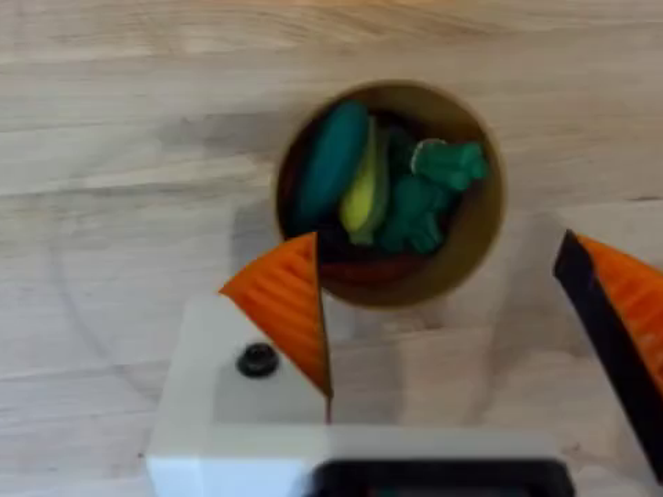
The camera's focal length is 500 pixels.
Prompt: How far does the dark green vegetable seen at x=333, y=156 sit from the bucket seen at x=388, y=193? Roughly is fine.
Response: 51 mm

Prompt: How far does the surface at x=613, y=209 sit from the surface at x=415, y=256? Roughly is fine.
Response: 152 mm

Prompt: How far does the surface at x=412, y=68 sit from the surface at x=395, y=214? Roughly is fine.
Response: 104 mm

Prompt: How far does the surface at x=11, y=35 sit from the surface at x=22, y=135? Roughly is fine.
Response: 62 mm

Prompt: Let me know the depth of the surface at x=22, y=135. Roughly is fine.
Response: 311 mm

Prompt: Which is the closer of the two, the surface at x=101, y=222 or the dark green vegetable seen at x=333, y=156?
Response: the dark green vegetable seen at x=333, y=156

